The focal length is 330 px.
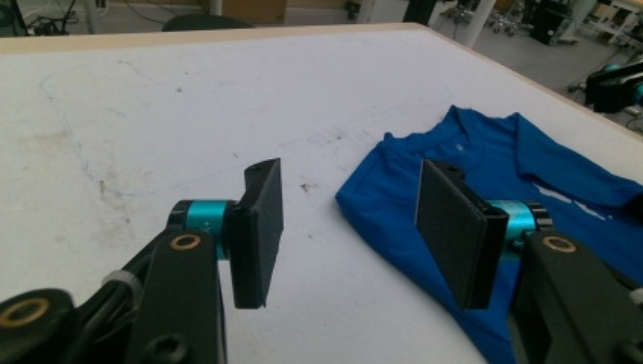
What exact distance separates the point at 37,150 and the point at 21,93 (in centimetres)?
7.4

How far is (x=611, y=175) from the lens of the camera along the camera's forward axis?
34.1 cm

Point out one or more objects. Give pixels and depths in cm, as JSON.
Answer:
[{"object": "shirt", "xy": [533, 160], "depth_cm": 34.2}]

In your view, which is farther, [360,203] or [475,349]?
[360,203]

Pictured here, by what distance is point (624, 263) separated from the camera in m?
0.255

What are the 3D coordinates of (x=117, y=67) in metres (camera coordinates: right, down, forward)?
(-0.189, -0.106, 0.302)

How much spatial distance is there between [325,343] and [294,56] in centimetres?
33.8

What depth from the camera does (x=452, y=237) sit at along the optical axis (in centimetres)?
8.9

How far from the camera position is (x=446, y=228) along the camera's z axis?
0.092 m

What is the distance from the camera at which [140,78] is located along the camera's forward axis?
297mm

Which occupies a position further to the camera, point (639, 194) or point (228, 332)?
point (639, 194)

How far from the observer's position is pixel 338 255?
0.202m

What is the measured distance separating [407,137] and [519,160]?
12.1cm

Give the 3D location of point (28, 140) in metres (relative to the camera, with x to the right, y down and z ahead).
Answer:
(-0.193, -0.027, 0.215)

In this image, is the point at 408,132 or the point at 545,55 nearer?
the point at 408,132

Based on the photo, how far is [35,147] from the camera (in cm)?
21.1

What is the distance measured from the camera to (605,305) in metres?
0.055

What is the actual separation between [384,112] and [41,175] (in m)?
0.289
